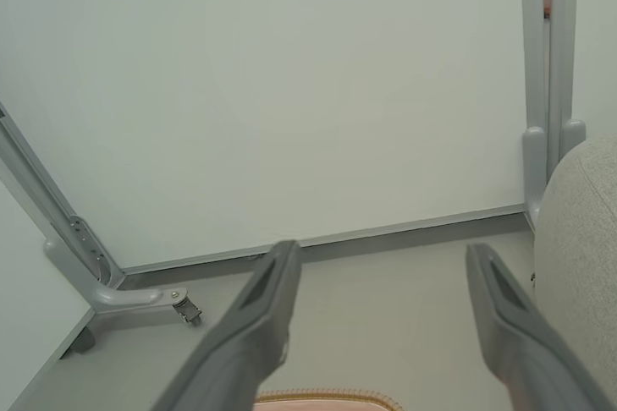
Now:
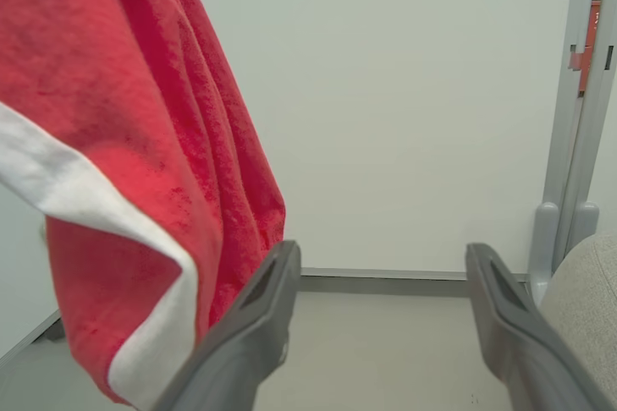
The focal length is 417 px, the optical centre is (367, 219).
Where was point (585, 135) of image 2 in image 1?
[558, 51]
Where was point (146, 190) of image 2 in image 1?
moved
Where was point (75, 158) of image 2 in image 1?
moved
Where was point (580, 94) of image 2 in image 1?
[545, 13]
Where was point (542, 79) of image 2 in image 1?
[505, 1]
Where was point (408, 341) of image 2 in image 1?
[418, 288]
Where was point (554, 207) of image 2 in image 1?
[540, 130]
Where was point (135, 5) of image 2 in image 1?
moved
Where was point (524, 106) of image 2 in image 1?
[491, 32]
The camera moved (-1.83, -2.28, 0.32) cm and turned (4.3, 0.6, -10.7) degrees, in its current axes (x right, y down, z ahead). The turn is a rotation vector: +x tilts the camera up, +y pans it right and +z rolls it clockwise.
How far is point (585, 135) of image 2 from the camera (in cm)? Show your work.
In image 1: (558, 51)
Lens distortion: small
Without the rotation = (558, 51) rotated by (-4.3, -0.6, 10.7) degrees = (573, 123)
Shift in x = 573 - 585 = -12 px
Pixels from centre = 573 - 367 = 206 px
Depth = (focal length · move right - pixels from centre · move ahead) / shift = (417 · (-1.83) - 206 · 0.32) / (-12) = (-763.11 - 65.92) / (-12) = -829.03 / (-12) = 69.1 cm
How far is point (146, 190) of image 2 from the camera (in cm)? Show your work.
In image 1: it moved, so can't triangulate
Depth ≈ 12.8 cm
